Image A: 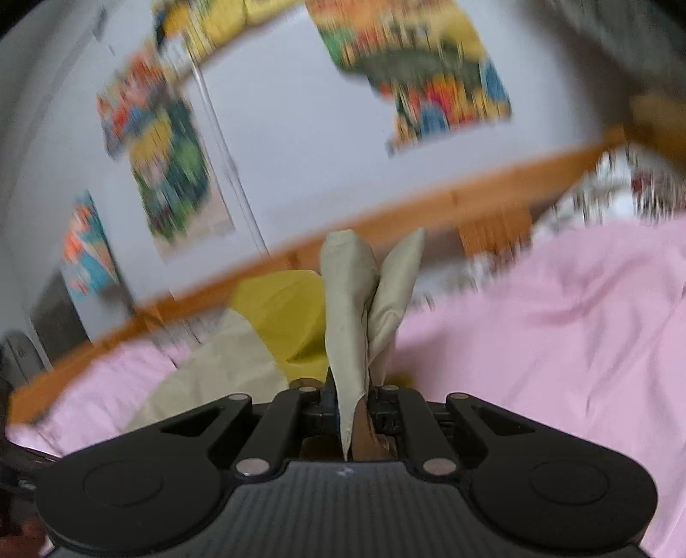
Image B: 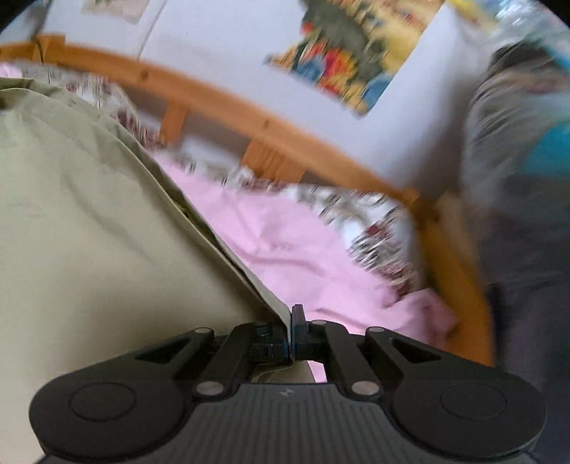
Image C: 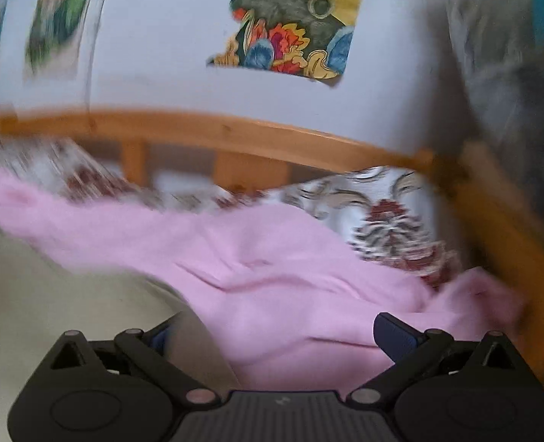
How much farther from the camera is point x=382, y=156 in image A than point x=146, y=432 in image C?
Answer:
47.5 centimetres
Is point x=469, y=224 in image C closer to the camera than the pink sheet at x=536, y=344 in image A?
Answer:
no
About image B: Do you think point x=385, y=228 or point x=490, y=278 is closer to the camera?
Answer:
point x=490, y=278
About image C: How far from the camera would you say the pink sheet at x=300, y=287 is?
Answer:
approx. 21.8 centimetres
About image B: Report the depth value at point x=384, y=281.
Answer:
approx. 32.1 centimetres
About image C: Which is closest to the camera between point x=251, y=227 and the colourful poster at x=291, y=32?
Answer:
point x=251, y=227
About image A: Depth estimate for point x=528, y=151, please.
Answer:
approx. 43.0 centimetres
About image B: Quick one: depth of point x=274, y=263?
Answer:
approx. 31.4 centimetres
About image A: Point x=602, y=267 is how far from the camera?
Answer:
approx. 22.4 centimetres
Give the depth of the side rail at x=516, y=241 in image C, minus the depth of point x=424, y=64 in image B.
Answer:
-19.0 centimetres
